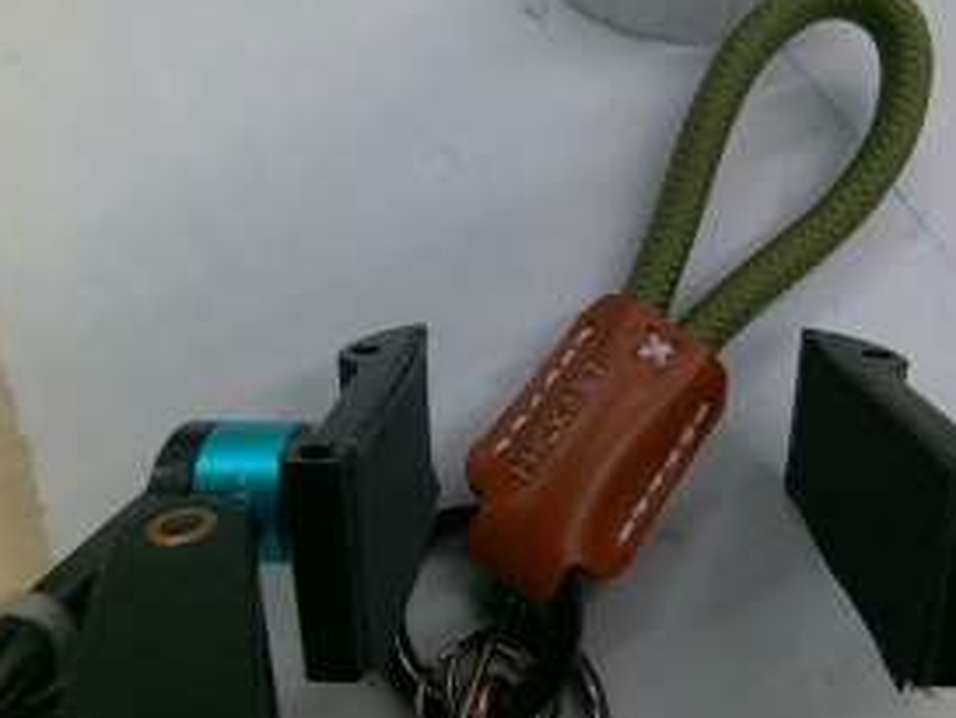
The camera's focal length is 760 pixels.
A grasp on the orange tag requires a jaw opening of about 2.3 cm.
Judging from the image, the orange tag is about 3.9 cm long.
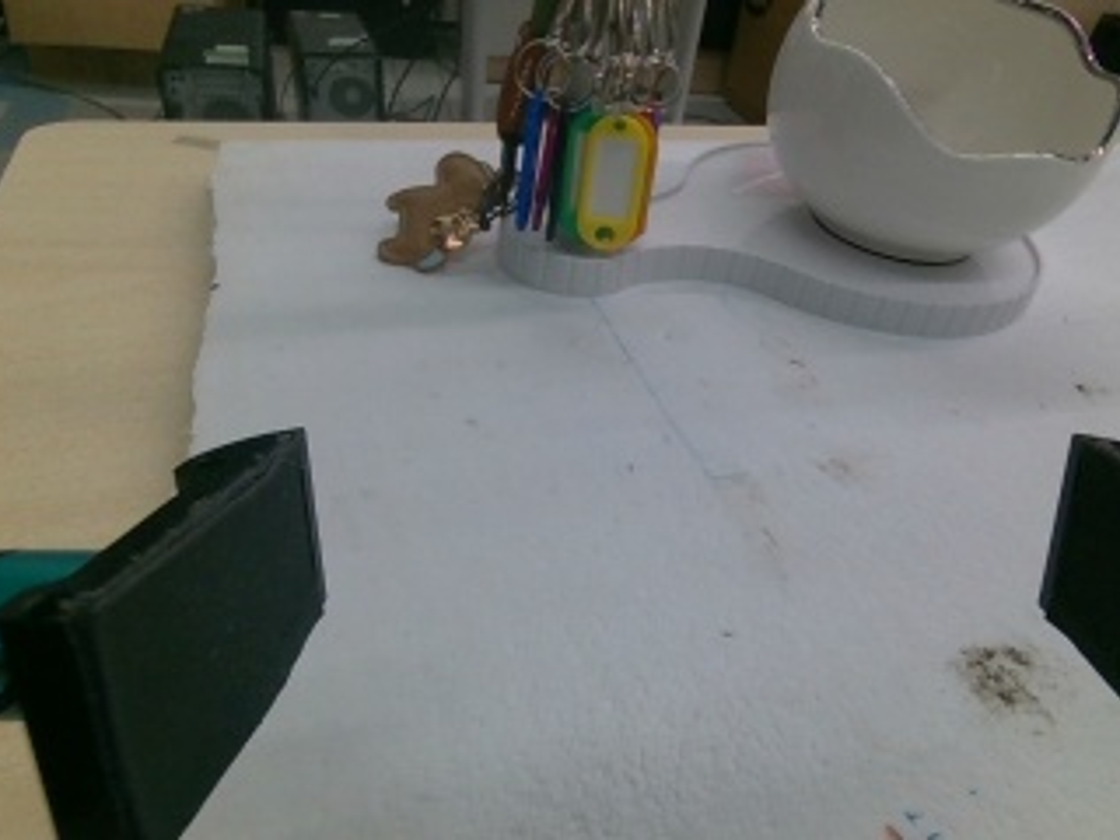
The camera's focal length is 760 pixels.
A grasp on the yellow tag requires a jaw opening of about 2.4 cm.
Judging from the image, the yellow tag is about 4.6 cm long.
